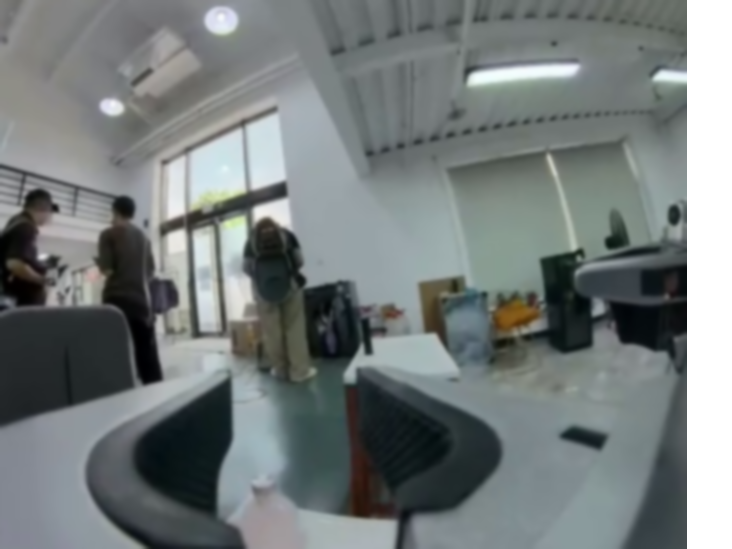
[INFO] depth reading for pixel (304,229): 3.73 metres.
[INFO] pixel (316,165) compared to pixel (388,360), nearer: Pixel (388,360).
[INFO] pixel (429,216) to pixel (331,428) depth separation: 2.05 metres.
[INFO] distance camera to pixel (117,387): 0.43 metres.
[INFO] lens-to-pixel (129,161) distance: 4.44 metres.
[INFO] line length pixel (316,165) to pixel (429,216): 1.91 metres.
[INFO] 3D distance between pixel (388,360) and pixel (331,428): 0.67 metres.
